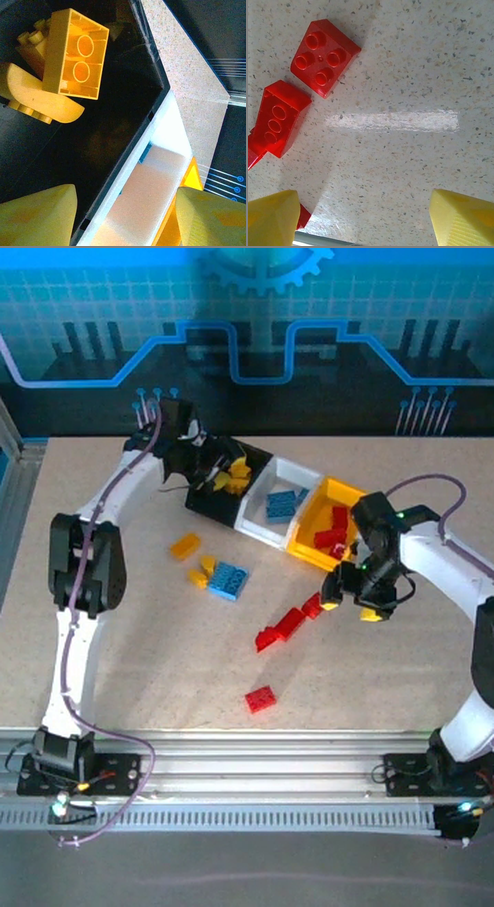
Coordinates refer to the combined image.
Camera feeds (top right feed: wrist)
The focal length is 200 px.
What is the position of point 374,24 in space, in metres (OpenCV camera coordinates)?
(0.002, -0.062, 0.126)

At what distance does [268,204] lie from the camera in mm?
72

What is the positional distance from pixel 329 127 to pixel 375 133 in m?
0.042

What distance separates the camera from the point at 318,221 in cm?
26.3

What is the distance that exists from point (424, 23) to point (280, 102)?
0.114 metres

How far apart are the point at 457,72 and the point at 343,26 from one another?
0.079 m

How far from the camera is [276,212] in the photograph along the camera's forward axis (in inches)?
2.68

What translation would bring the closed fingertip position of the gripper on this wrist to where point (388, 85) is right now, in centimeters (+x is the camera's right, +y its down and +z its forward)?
(1.5, -6.2, 5.2)

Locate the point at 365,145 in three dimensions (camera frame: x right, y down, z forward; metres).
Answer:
(-0.005, 0.020, 0.177)

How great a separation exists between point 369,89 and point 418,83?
3.5 centimetres

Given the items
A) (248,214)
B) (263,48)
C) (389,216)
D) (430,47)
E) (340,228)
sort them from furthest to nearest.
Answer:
(340,228)
(389,216)
(263,48)
(430,47)
(248,214)

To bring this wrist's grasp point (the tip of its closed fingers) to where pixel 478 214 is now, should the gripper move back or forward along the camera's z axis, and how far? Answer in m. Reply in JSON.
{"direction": "back", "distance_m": 0.023}

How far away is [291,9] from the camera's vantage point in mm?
134

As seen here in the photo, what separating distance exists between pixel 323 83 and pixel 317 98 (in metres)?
0.039

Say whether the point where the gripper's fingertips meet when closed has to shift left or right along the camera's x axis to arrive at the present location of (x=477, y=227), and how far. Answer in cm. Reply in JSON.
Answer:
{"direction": "right", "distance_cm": 3.5}

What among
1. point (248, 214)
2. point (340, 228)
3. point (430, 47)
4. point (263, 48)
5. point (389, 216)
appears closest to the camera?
point (248, 214)

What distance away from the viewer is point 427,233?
21.6 centimetres

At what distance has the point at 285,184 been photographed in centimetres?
24.1

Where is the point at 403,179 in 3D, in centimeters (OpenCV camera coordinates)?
(2.9, 5.2, 18.6)

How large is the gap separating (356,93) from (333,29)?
0.048 m

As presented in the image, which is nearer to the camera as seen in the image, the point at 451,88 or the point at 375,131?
the point at 451,88

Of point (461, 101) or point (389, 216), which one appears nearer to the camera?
point (461, 101)

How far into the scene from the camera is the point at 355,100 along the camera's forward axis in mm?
157

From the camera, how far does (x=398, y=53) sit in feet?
0.431

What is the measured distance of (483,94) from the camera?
0.430ft

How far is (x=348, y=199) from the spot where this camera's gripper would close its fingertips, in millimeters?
141

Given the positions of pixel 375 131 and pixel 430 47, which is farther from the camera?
pixel 375 131
